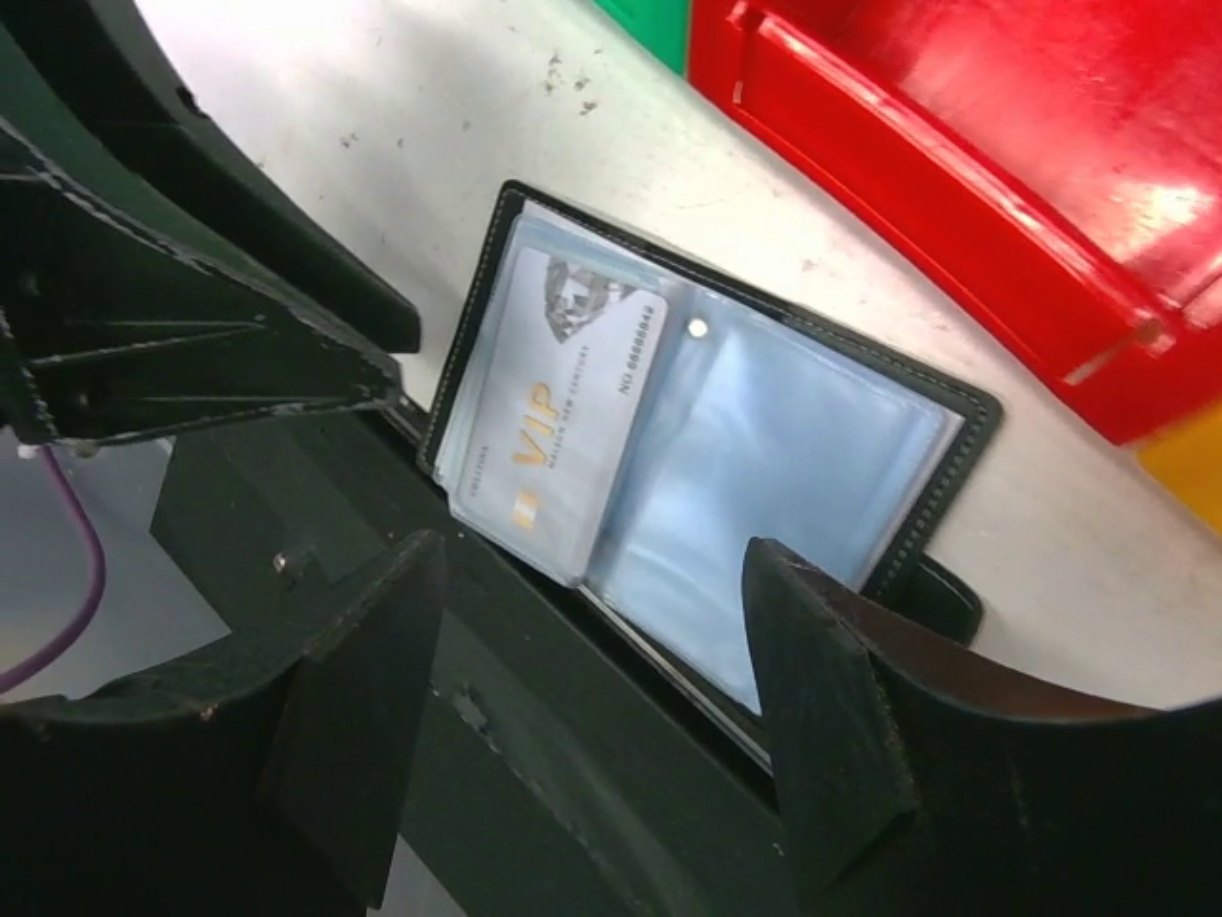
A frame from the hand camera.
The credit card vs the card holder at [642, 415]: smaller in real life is the credit card.
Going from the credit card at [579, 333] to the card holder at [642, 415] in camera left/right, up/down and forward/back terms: 1.8 centimetres to the right, 2.4 centimetres down and 0.5 centimetres back.
